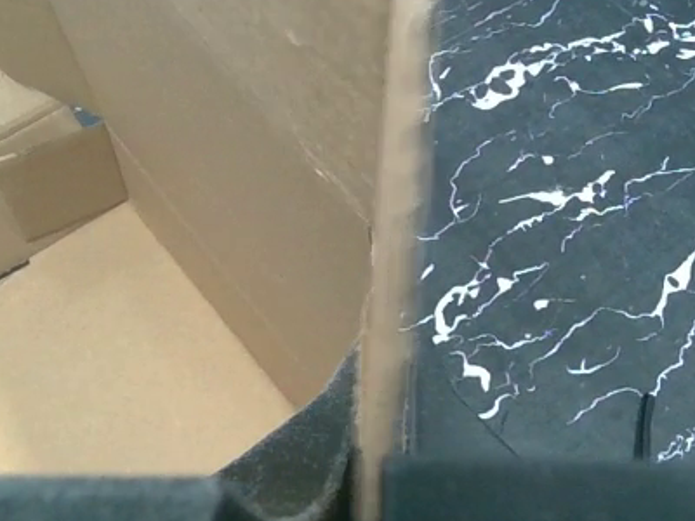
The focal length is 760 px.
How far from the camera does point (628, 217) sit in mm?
378

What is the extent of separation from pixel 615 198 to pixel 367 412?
0.323 m

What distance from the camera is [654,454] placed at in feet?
1.026

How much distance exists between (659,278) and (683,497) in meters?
0.353

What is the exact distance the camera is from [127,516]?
0.033 meters

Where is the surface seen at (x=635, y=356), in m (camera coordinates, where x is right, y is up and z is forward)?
(0.134, -0.045, 0.338)

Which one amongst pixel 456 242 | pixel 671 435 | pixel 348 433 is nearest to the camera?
pixel 348 433

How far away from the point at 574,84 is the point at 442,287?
0.512ft

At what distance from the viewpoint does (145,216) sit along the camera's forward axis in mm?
413

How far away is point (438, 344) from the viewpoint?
36.0 cm

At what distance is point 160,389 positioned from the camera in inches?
14.48

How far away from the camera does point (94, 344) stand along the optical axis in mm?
387

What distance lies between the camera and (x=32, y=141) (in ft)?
1.226

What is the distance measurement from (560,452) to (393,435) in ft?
0.836

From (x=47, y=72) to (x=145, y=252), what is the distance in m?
0.102

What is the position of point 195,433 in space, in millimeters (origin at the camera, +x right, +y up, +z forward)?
(-68, -79, 354)

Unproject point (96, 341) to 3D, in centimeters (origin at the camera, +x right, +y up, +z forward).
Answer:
(-12.3, -4.0, 38.8)

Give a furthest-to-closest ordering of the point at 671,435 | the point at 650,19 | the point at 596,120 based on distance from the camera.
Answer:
the point at 650,19 → the point at 596,120 → the point at 671,435

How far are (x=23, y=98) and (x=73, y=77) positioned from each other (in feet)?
0.111

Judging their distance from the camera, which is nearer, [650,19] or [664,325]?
[664,325]

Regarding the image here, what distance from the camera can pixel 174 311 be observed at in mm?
389

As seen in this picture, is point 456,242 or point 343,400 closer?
point 343,400

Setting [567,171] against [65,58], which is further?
[567,171]
